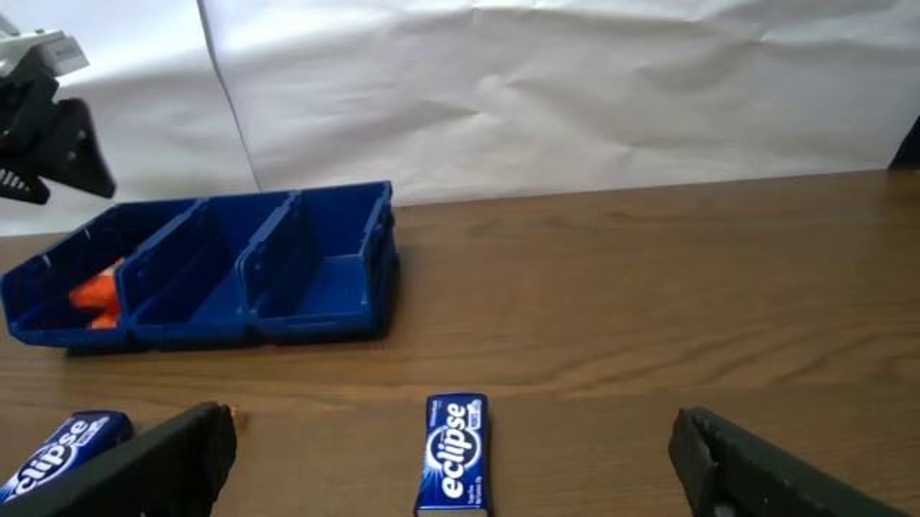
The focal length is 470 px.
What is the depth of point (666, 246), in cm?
48.3
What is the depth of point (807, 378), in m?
0.32
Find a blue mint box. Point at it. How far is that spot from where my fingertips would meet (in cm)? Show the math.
Where the fingertips would meet: at (458, 407), depth ~ 9.9 cm
Blue mint box: at (454, 473), depth ~ 25.3 cm
Ahead = object depth - fingertip depth = 25.3 - 9.9 = 15.4 cm
Right of the fingertips ~ -0.1 cm
Down from the fingertips ~ 8.3 cm
Total distance = sqrt(ahead**2 + right**2 + down**2) = sqrt(15.4**2 + (-0.1)**2 + 8.3**2) = 17.5 cm
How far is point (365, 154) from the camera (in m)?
0.59
